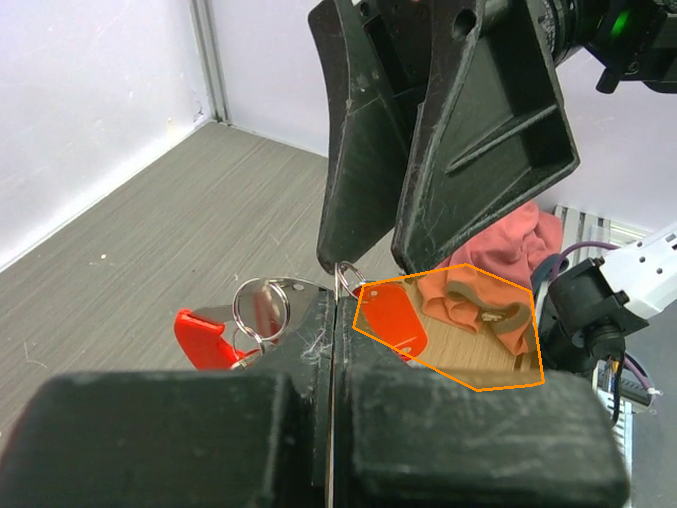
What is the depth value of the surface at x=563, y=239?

65.5 centimetres.

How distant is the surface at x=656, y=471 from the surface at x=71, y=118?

90.1 centimetres.

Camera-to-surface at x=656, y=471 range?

44.0 centimetres.

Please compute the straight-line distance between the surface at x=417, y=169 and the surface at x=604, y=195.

69.9 centimetres.

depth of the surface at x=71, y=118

63.7 centimetres.

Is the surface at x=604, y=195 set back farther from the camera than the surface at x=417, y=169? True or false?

True.

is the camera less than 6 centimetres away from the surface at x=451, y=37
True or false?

False.

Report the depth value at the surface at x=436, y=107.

12.9 centimetres.

